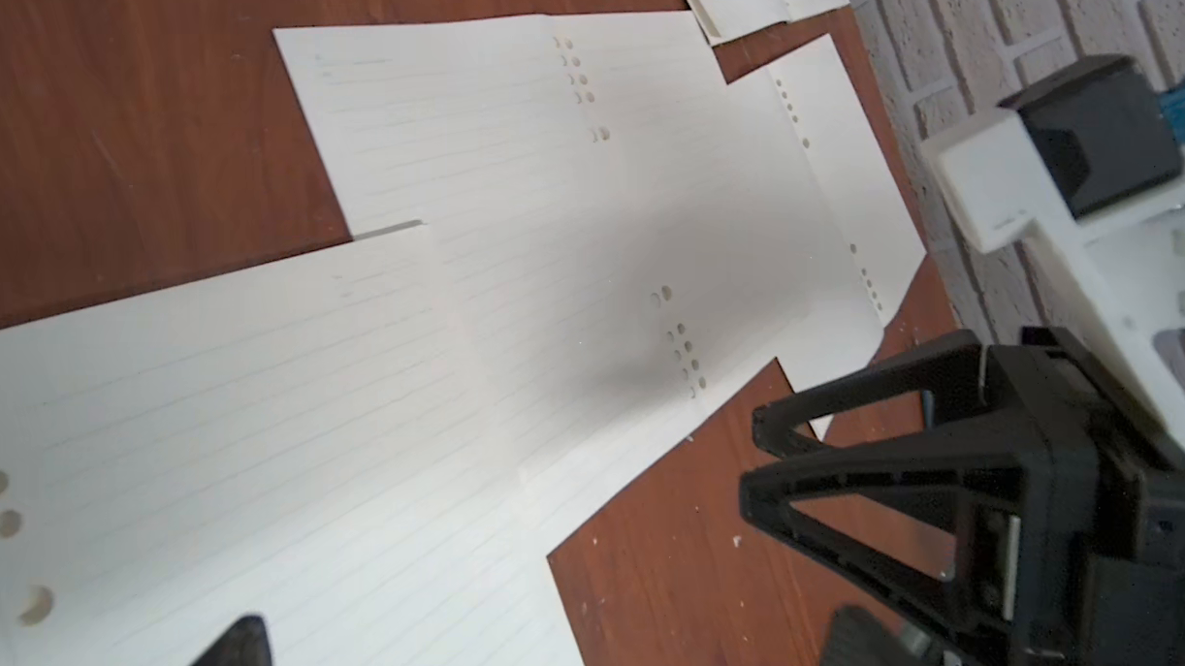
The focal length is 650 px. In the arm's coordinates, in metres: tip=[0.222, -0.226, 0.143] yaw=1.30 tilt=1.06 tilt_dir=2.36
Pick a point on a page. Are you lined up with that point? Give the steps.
Page: pixel (295, 448)
Where the gripper would land if it went straight down: (268, 584)
Offset right in the image ≈ 0.002 m
Offset up in the image ≈ 0.036 m
Image right, in the arm's axes = (cos(yaw), sin(yaw)) = (cos(1.30), sin(1.30)) = (0.267, 0.964)
Image up, in the arm's axes = (-sin(yaw), cos(yaw)) = (-0.964, 0.267)
Move = offset right * image right + offset up * image up = 0.002 * (0.267, 0.964) + 0.036 * (-0.964, 0.267) = (-0.034, 0.012) m
Goal = tip + move = (0.222, -0.226) + (-0.034, 0.012) = (0.188, -0.214) m
Length of the move = sqrt((-0.034)^2 + 0.012^2) = 0.036 m
Lined up (within 0.02 m)? 0.036 >= 0.02, so no
